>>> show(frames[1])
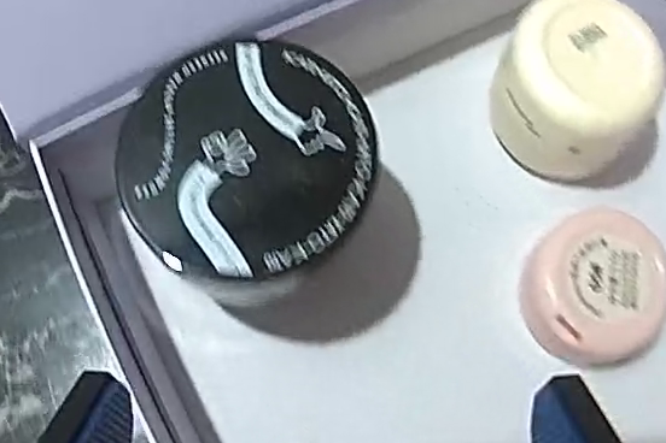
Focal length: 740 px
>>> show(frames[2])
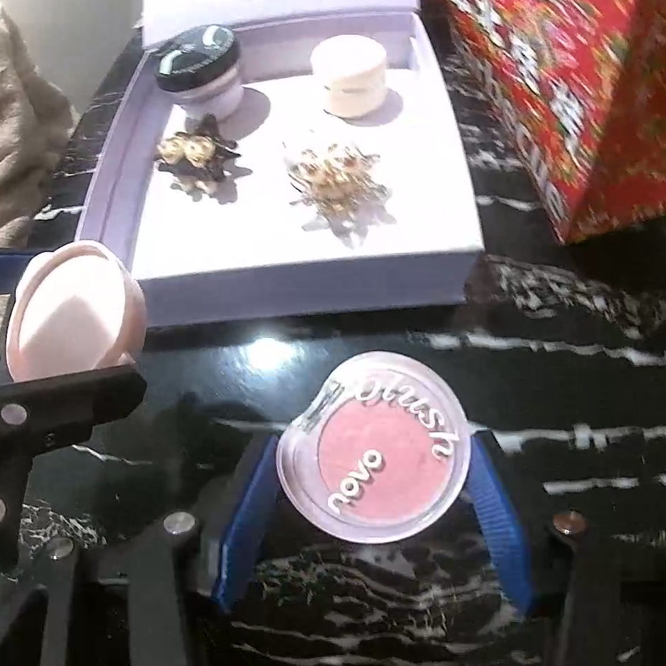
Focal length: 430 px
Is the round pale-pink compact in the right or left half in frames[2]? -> left
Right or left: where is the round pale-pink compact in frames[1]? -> right
